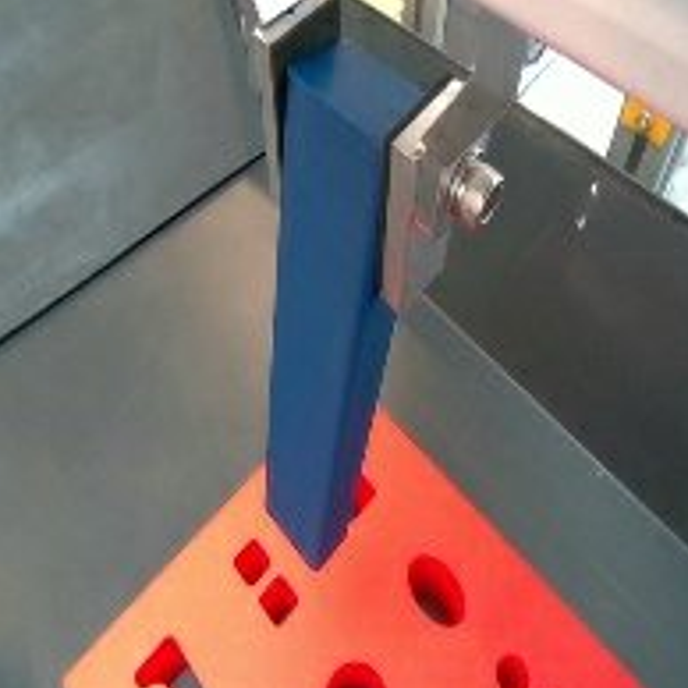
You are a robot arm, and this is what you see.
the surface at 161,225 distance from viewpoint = 54 cm
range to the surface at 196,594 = 32 cm
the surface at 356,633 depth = 32 cm
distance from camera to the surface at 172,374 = 46 cm
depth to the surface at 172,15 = 55 cm
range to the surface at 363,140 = 12 cm
